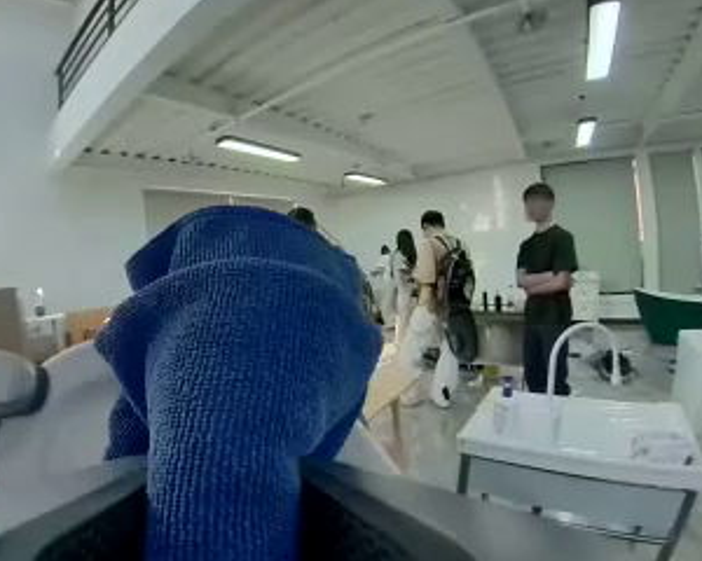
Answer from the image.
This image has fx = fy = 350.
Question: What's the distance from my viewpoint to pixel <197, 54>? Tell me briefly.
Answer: Roughly 6.8 ft from the viewpoint.

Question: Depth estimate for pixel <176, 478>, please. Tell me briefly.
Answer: Its depth is about 0.2 ft.

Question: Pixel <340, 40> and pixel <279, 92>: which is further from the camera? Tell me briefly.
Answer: Pixel <279, 92> sits farther back.

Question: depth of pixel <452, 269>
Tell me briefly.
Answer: 9.2 ft.

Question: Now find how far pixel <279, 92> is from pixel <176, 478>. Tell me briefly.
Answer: About 11.2 ft, straight-line.

